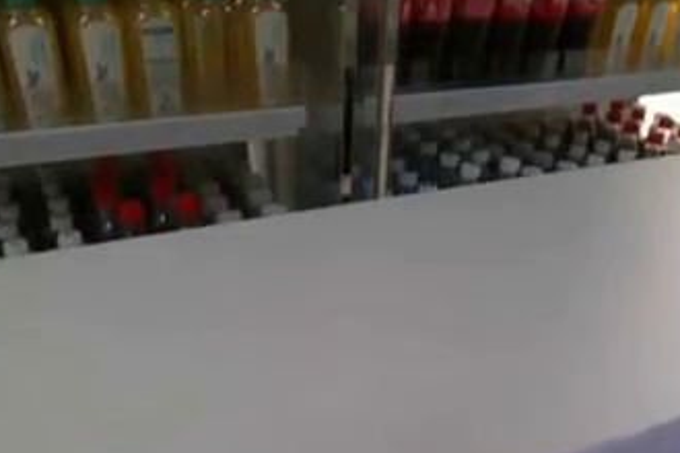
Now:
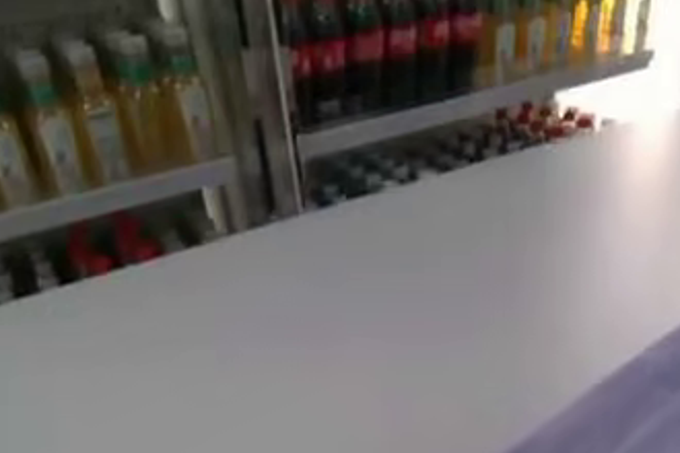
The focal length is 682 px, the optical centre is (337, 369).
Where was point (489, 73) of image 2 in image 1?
[601, 58]
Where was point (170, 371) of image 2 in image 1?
[303, 409]
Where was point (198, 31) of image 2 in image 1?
out of view
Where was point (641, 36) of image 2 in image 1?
out of view
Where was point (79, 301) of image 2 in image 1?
[145, 267]
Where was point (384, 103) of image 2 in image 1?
[481, 73]
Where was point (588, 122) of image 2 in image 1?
out of view
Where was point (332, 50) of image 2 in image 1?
out of view
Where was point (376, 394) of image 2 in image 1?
out of view
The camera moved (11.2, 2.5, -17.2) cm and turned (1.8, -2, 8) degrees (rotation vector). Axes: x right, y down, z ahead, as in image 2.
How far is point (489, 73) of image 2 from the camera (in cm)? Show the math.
Same point in image 1: (601, 58)
Lens distortion: small
Without the rotation = (601, 58) rotated by (-1.8, 2, -8) degrees = (580, 45)
Parallax in x = 580 - 489 = 91 px
Pixels from centre = 580 - 337 = 243 px
Depth = (focal length * move right - pixels from centre * move ahead) / parallax = (682 * 11.2 - 243 * (-17.2)) / 91 = (7638.4 - (-4179.6)) / 91 = 11818 / 91 = 129.9 cm
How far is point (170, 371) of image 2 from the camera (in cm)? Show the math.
Same point in image 1: (303, 409)
Lens distortion: small
Without the rotation = (303, 409) rotated by (-1.8, 2, -8) degrees = (334, 433)
Parallax in x = 334 - 170 = 164 px
Pixels from centre = 334 - 337 = -3 px
Depth = (focal length * move right - pixels from centre * move ahead) / parallax = (682 * 11.2 - (-3) * (-17.2)) / 164 = (7638.4 - 51.6) / 164 = 7586.8 / 164 = 46.3 cm
